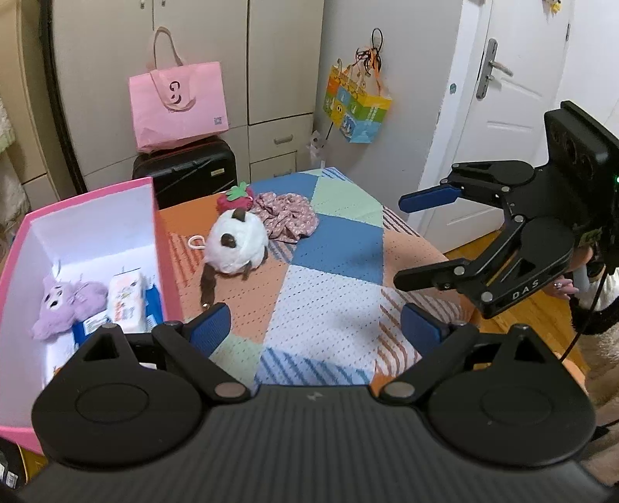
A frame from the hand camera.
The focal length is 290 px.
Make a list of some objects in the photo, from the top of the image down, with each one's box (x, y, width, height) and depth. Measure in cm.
1. white wardrobe: [53, 0, 270, 190], 93.8 cm
2. white door: [153, 0, 95, 128], 74.3 cm
3. white door: [248, 0, 75, 124], 95.9 cm
4. pink tote bag: [129, 26, 100, 127], 78.0 cm
5. colorful gift bag: [323, 59, 69, 85], 87.1 cm
6. black suitcase: [132, 136, 105, 73], 85.8 cm
7. red strawberry plush: [217, 182, 37, 32], 41.3 cm
8. pink scrunchie: [251, 192, 68, 51], 40.4 cm
9. white plush toy: [188, 208, 80, 99], 31.8 cm
10. white tissue pack: [108, 269, 39, 64], 24.6 cm
11. blue plastic package: [72, 285, 91, 62], 27.0 cm

